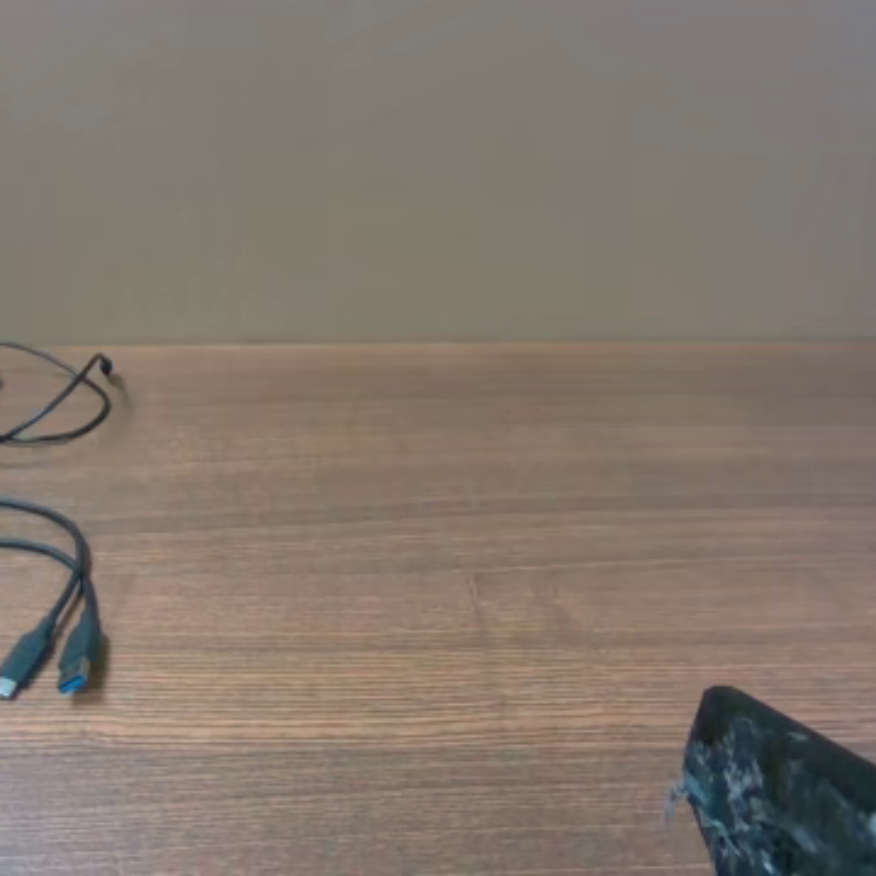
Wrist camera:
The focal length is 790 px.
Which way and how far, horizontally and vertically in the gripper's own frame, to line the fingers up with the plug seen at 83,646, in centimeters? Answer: The alignment correction needed for the plug seen at 83,646 in the gripper's own frame is 10.0 cm to the left and 14.9 cm down.
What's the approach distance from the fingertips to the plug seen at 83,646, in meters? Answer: The approach depth from the fingertips to the plug seen at 83,646 is about 0.186 m.
